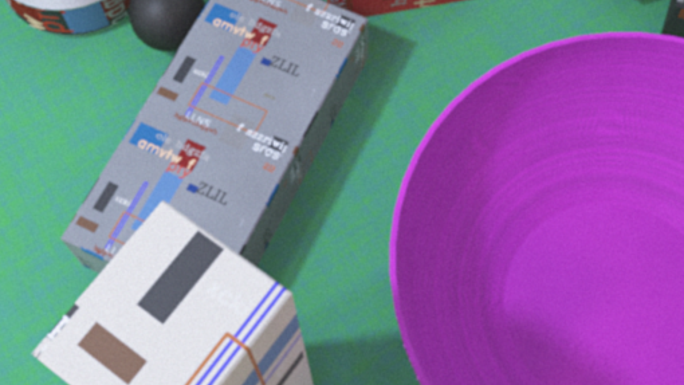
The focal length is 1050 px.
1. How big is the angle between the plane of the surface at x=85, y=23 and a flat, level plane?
90°
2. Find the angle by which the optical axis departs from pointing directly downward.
21°
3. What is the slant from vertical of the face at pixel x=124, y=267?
90°
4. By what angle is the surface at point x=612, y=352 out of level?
0°
